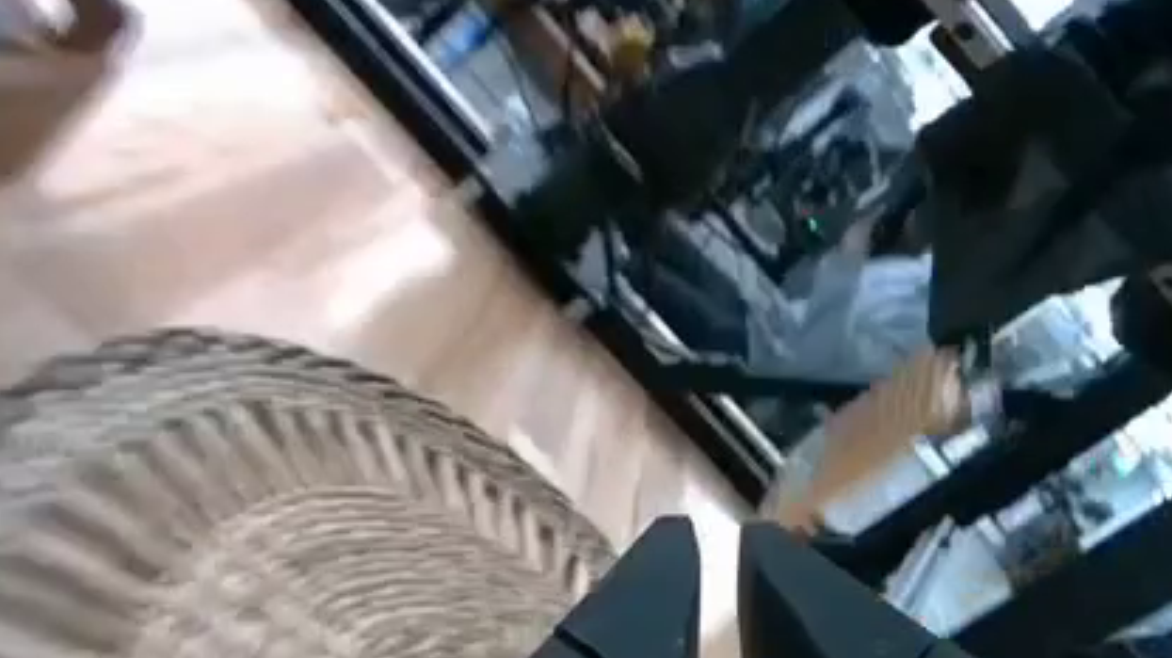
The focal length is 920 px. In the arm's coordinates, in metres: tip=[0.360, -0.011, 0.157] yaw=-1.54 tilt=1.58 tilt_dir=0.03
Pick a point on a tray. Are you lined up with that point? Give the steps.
Tray: pixel (224, 557)
Spot straight below the gripper: below the picture
Offset right in the picture ≈ -0.032 m
Offset up in the picture ≈ 0.121 m
Picture right, in the arm's axes = (cos(yaw), sin(yaw)) = (cos(-1.54), sin(-1.54)) = (0.031, -1.000)
Picture up, in the arm's axes = (-sin(yaw), cos(yaw)) = (1.000, 0.031)
Move = offset right · picture right + offset up · picture up = -0.032 · (0.031, -1.000) + 0.121 · (1.000, 0.031) = (0.120, 0.036) m
New position = tip + move = (0.360, -0.011) + (0.120, 0.036) = (0.480, 0.025) m
Length of the move = √(0.120² + 0.036²) = 0.125 m
Lined up (within 0.02 m)? 0.125 ≥ 0.02, so no
